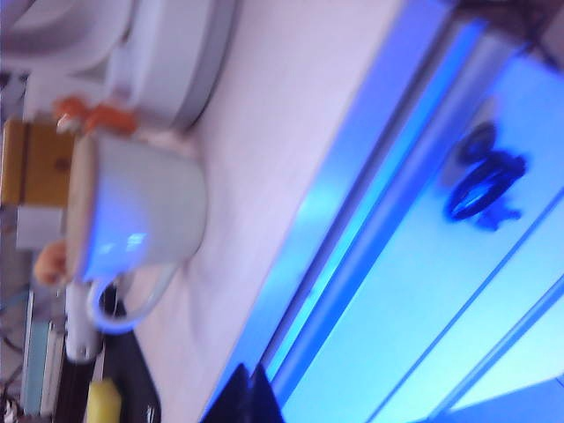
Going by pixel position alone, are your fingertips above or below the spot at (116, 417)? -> Above
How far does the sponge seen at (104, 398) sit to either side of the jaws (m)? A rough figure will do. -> 0.20 metres to the left
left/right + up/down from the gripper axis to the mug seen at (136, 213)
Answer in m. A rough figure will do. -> 0.09 metres to the left / 0.05 metres down
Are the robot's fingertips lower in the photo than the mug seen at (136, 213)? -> Yes
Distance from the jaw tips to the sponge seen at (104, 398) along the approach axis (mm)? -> About 203 millimetres
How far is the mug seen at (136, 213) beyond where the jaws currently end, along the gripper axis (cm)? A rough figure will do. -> About 15 centimetres
